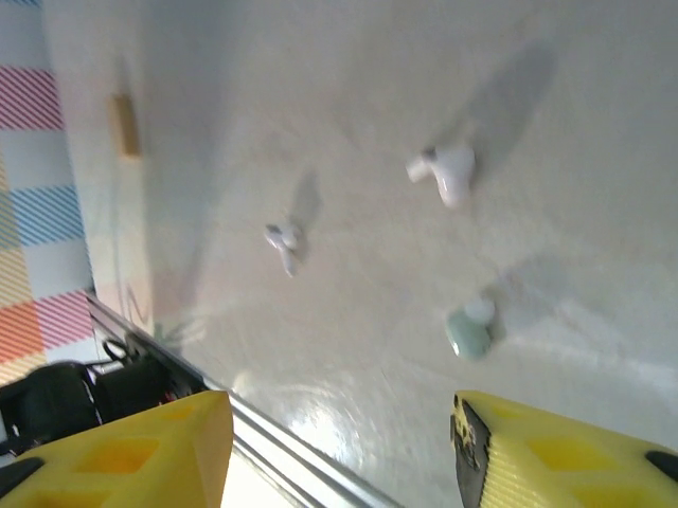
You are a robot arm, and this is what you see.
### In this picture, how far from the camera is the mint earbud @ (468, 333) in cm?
18.0cm

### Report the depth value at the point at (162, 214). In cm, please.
40.0cm

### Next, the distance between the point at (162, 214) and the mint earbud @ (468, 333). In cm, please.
32.2cm

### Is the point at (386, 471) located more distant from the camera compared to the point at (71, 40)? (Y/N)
N

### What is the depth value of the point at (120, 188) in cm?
47.5cm

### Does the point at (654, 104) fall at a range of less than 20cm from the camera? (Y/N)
Y

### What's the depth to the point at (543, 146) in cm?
14.5cm

